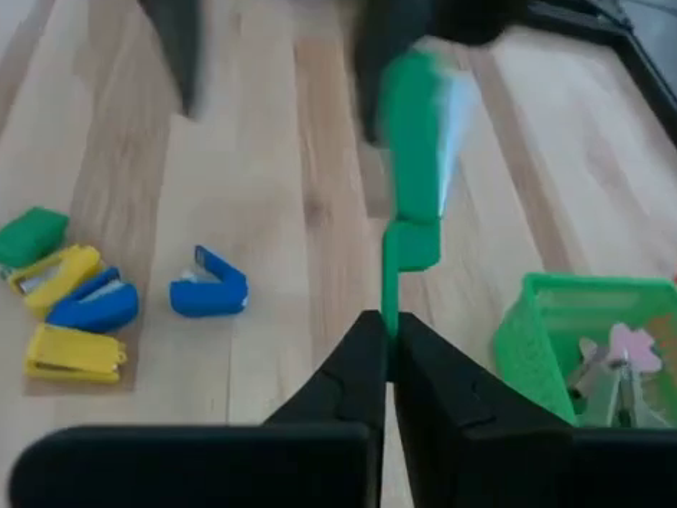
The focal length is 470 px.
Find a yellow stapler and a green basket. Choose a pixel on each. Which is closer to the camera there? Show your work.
Yellow stapler: at (71, 354), depth ~ 20.4 cm
Green basket: at (568, 307), depth ~ 27.8 cm
Compare the depths: 20.4 < 27.8
Answer: yellow stapler
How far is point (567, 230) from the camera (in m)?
0.367
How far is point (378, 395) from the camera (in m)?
0.067
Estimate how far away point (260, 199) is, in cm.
29.9
